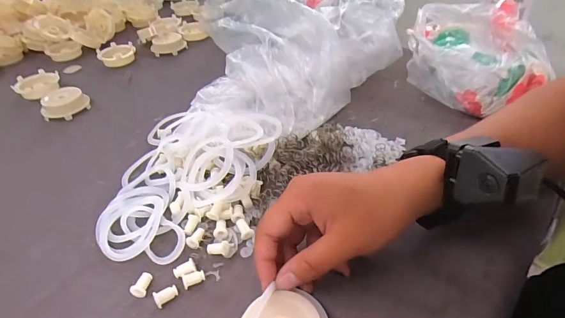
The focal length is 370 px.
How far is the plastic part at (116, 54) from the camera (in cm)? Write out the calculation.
Edges: (96, 52), (136, 51)
Actual span: about 6.5 cm
Span in pixels = sqrt((136 - 96)^2 + (52 - 51)^2) = 40 px
Depth = focal length * actual span / span in pixels = 370 * 6.5 / 40 = 60.1 cm
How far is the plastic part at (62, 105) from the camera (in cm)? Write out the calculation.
Edges: (40, 105), (90, 100)
Actual span: about 6.4 cm
Span in pixels = sqrt((90 - 40)^2 + (105 - 100)^2) = 50 px
Depth = focal length * actual span / span in pixels = 370 * 6.4 / 50 = 47.4 cm
